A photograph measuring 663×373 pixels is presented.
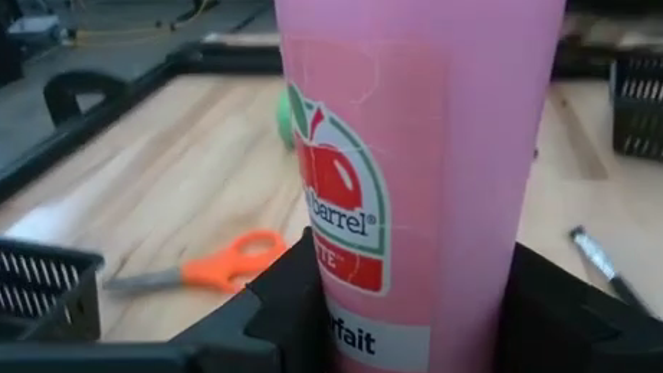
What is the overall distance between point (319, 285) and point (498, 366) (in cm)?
3.7

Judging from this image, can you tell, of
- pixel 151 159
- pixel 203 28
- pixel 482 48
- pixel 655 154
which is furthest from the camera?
pixel 203 28

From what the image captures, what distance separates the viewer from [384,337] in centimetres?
7.6

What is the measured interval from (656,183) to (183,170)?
1.282 ft

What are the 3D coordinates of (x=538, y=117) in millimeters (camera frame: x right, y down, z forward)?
(30, -10, 66)

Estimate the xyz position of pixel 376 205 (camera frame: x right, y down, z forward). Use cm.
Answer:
(0.6, 0.3, 6.5)

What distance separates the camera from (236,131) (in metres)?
0.478

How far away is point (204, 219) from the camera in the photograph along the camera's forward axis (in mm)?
358

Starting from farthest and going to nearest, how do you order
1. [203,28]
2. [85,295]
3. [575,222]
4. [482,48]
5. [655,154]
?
1. [203,28]
2. [655,154]
3. [575,222]
4. [85,295]
5. [482,48]

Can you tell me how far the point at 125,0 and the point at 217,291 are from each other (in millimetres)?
4457

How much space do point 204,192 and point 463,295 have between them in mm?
340

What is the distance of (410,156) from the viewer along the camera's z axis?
6.0 centimetres

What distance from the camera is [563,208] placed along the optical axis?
0.330 meters

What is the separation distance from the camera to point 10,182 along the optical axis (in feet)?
1.342

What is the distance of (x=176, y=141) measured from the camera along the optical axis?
47.0 cm

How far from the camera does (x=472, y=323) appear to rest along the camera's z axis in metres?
0.075

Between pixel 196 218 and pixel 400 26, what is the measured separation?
0.329 metres

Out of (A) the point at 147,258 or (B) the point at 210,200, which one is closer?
(A) the point at 147,258

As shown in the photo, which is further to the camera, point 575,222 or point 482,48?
point 575,222

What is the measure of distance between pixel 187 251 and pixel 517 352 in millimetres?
285

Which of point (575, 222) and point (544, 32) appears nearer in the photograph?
point (544, 32)

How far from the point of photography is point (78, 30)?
3.684 metres

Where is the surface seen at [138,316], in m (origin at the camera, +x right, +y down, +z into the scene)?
(-0.113, 0.076, 0.285)
